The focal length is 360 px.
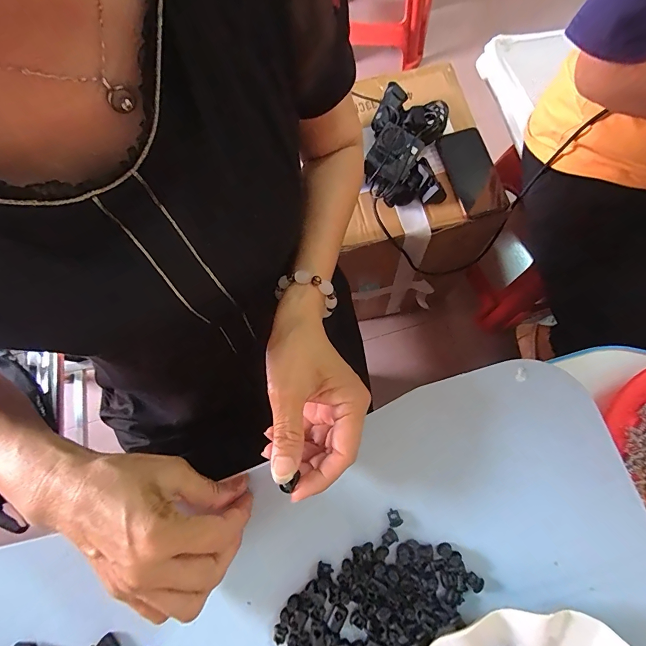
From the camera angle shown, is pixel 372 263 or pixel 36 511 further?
pixel 372 263

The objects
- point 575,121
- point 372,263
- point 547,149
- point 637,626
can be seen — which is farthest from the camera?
point 372,263

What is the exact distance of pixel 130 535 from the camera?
8.53 inches

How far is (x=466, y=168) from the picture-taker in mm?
854

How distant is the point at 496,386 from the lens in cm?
28.5

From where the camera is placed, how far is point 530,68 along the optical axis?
2.287ft

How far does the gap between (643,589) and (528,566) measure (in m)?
0.069

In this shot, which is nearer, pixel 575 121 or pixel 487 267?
pixel 575 121

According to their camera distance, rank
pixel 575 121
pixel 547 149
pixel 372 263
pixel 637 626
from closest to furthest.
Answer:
pixel 637 626 < pixel 575 121 < pixel 547 149 < pixel 372 263

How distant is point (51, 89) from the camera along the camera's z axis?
0.158m

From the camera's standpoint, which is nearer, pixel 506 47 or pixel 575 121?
pixel 575 121

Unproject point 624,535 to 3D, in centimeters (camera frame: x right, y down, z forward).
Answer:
(20.7, 14.6, 24.9)

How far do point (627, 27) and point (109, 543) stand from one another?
58.5 centimetres

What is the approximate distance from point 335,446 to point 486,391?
129 millimetres

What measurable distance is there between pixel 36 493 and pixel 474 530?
0.303 m

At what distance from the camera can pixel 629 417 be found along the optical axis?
0.328 metres

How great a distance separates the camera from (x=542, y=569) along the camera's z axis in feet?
0.829

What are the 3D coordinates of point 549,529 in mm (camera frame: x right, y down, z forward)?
(161, 147, 258)

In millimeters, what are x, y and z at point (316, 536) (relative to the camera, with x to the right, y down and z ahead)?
(-5, 163, 276)

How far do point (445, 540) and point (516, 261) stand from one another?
3.195 ft

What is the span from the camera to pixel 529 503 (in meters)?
0.265

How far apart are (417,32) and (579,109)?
2.892ft

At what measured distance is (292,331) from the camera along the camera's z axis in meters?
0.264
